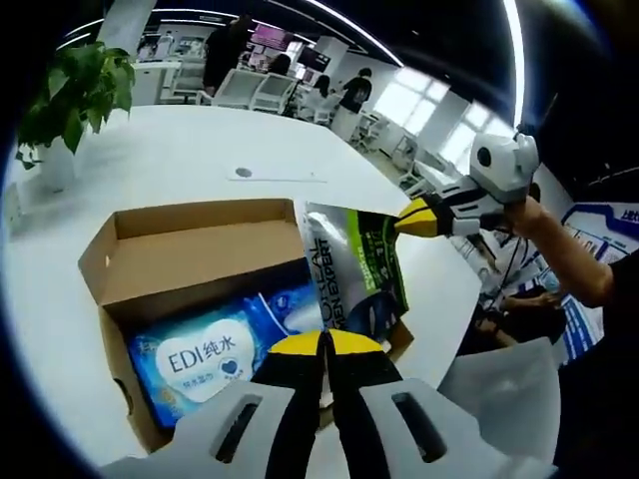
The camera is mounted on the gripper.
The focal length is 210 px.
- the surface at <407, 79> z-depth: 413.6 centimeters
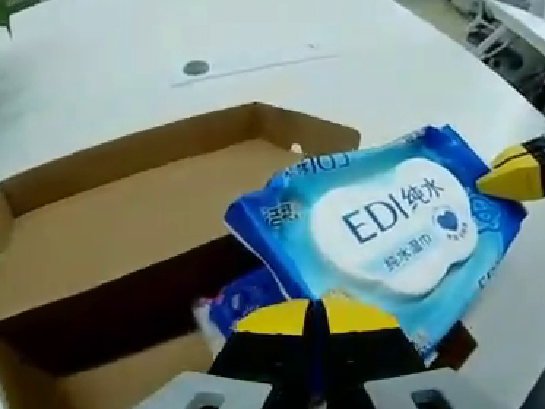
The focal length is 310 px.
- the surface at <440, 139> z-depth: 18.7 centimeters
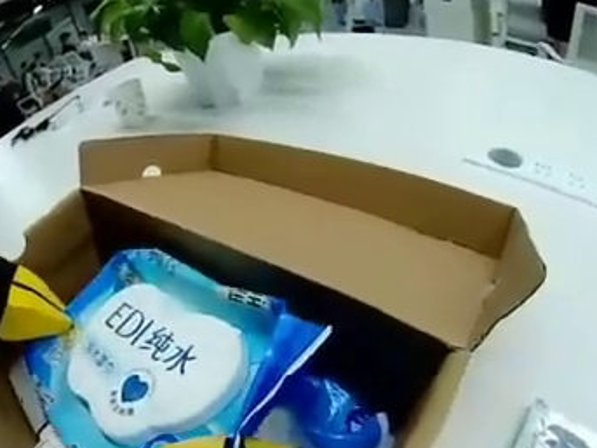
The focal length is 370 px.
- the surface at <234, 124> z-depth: 53.2 centimeters
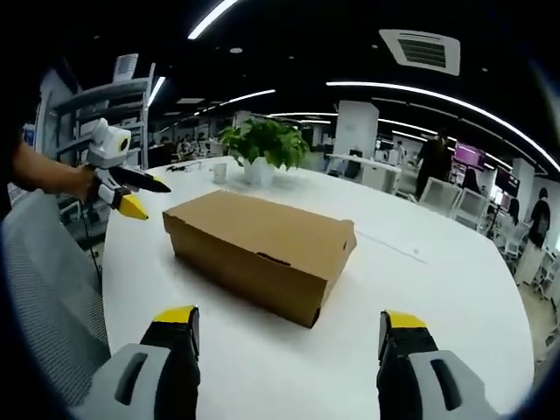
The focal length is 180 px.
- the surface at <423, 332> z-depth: 6.5 centimeters
